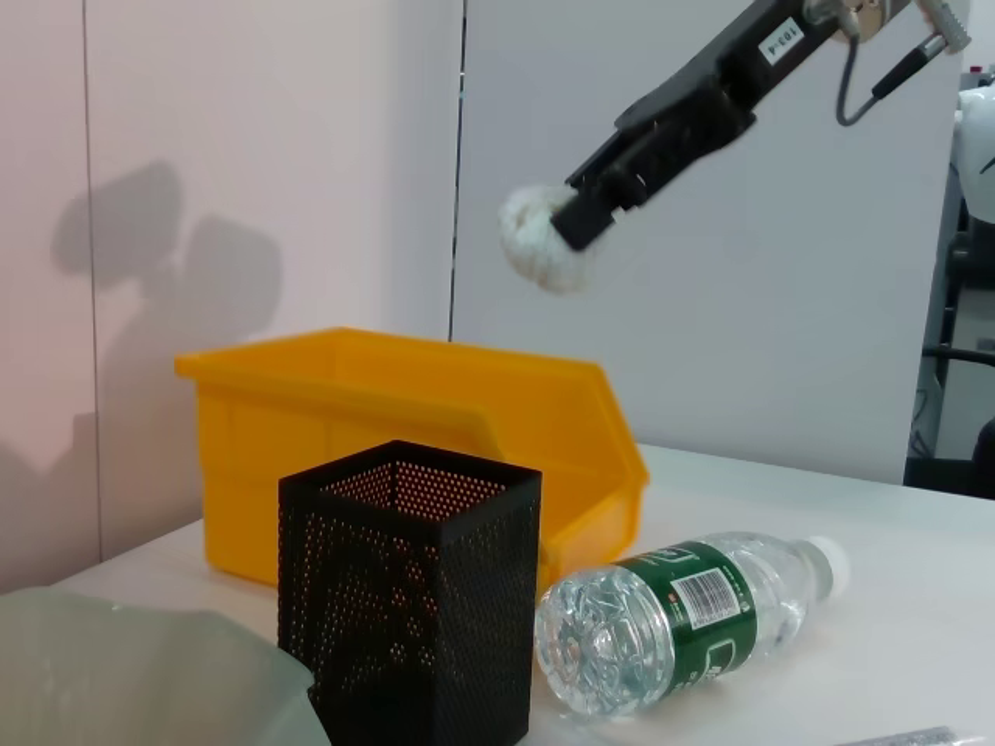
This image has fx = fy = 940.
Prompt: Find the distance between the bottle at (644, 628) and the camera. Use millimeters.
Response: around 371 mm

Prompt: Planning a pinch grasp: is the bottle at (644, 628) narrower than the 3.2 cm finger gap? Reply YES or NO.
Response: NO

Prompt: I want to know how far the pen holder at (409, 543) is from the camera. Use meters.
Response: around 0.308 m

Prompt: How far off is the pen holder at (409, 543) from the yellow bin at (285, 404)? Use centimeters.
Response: around 17.6 cm

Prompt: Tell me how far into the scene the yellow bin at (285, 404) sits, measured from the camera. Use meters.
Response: around 0.463 m

